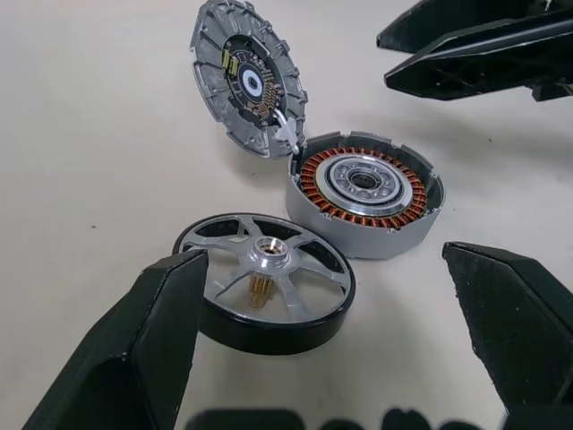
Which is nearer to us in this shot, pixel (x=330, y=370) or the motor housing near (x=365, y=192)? pixel (x=330, y=370)
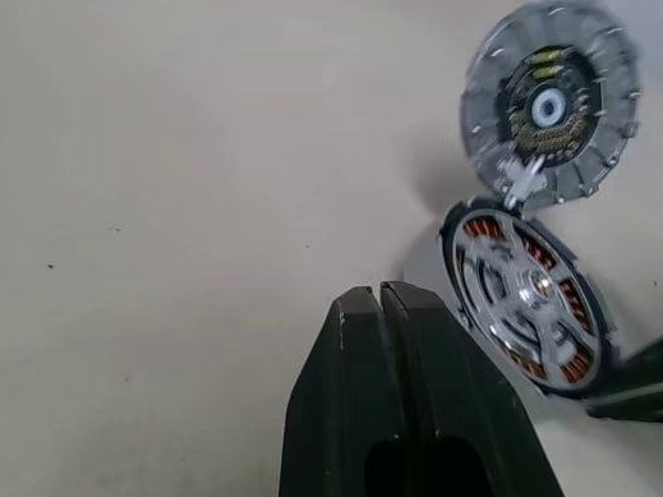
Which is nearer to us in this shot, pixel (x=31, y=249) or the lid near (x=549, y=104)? pixel (x=31, y=249)
